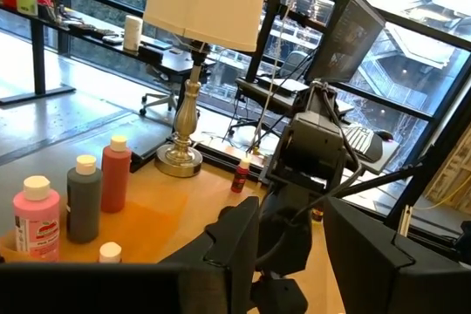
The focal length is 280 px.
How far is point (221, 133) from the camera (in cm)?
314.9
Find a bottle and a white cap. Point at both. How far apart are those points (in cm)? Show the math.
Bottle: at (36, 201), depth ~ 37.2 cm
White cap: at (36, 183), depth ~ 36.8 cm
Offset in the image plane ~ 2.4 cm
Depth offset = 37.2 - 36.8 = 0.4 cm
Straight-line distance = sqrt(offset in the image plane**2 + depth offset**2) = sqrt(2.4**2 + 0.4**2) = 2.4 cm
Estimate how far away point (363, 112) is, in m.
3.52
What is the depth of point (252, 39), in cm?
62.9
